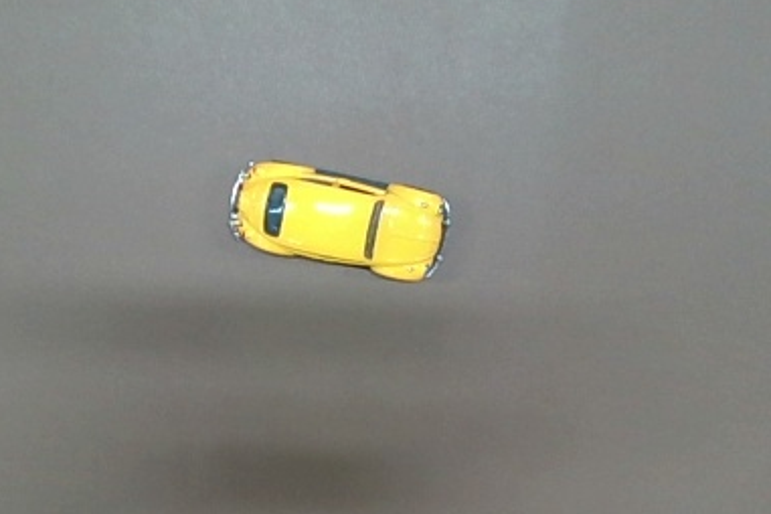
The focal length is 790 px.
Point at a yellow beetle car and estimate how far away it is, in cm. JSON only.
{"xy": [288, 209], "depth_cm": 37.9}
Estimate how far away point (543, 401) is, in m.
0.437
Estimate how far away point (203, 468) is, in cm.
44.4
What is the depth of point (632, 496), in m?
0.453
